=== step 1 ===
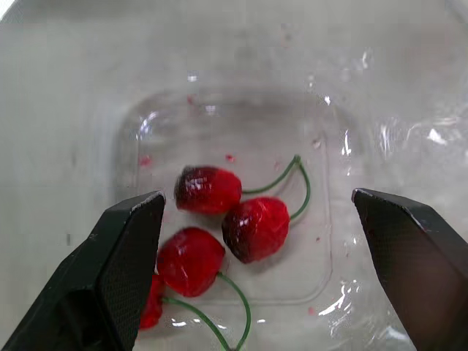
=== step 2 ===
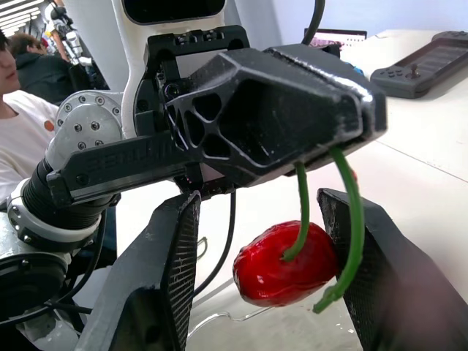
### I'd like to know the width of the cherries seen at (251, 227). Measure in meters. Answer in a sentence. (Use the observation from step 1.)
The cherries seen at (251, 227) is approximately 0.033 metres in width.

